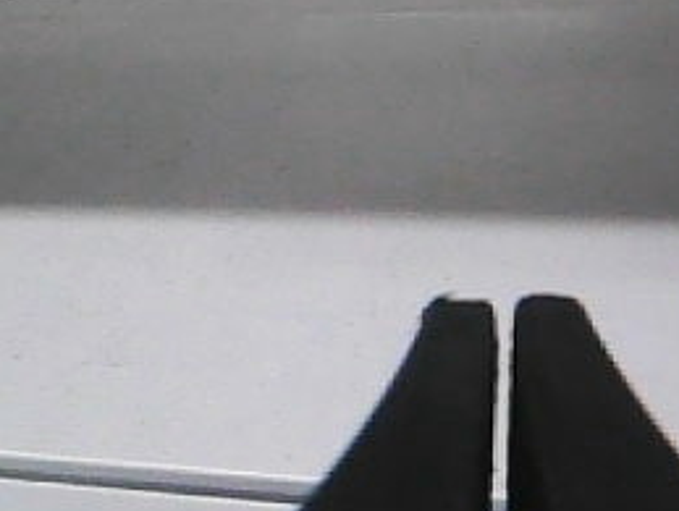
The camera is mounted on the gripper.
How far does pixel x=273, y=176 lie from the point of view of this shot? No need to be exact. It's 60 cm away.
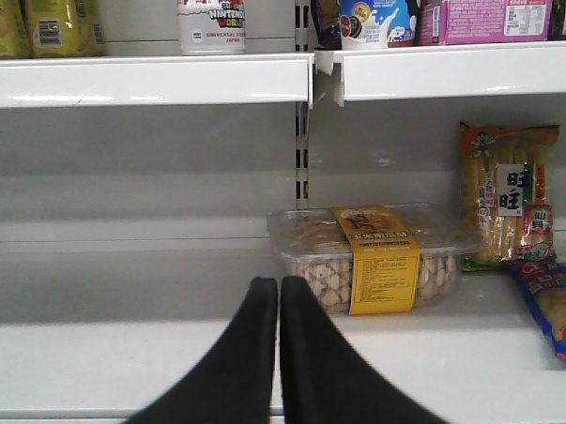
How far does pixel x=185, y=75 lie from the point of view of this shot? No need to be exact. It's 31 cm away.
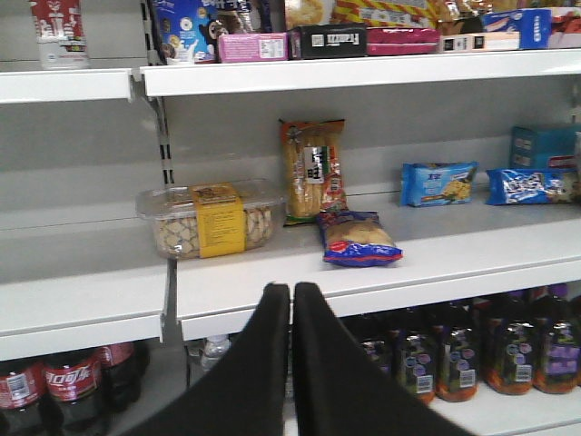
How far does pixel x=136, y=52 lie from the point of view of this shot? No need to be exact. It's 79 cm away.
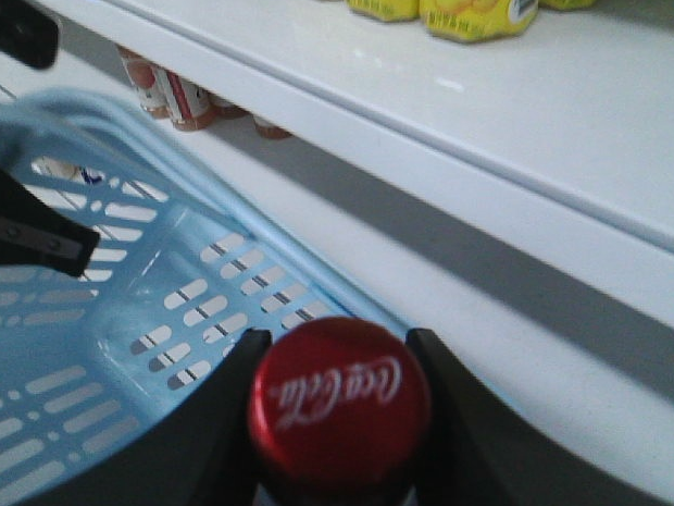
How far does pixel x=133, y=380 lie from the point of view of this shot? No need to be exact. It's 38 cm away.
